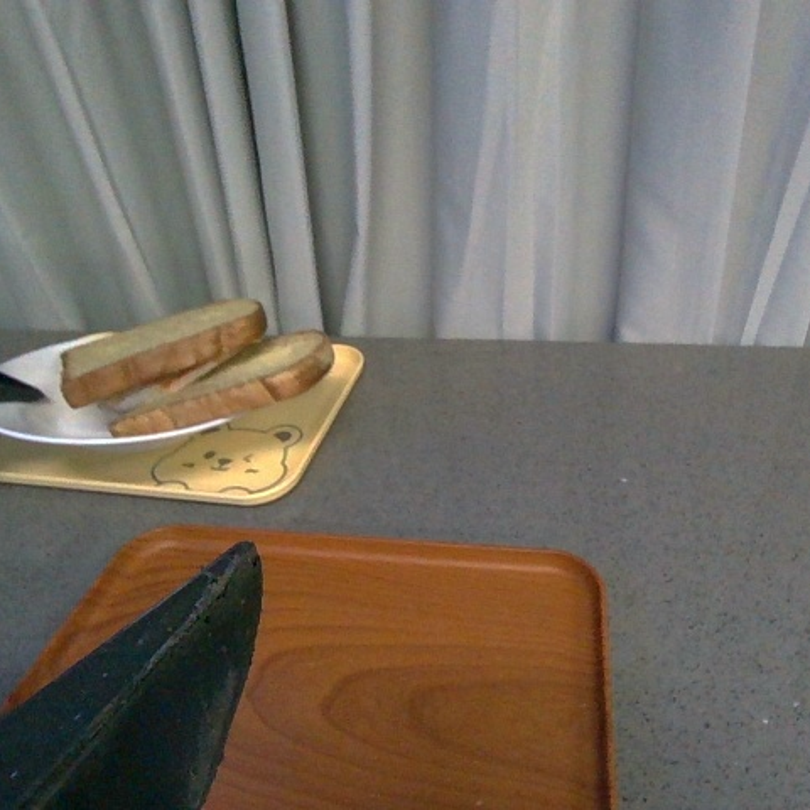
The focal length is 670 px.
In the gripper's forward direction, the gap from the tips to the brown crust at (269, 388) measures three hundred thirty-two millimetres.
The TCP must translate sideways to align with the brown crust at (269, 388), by one hundred fifty-eight millimetres left.
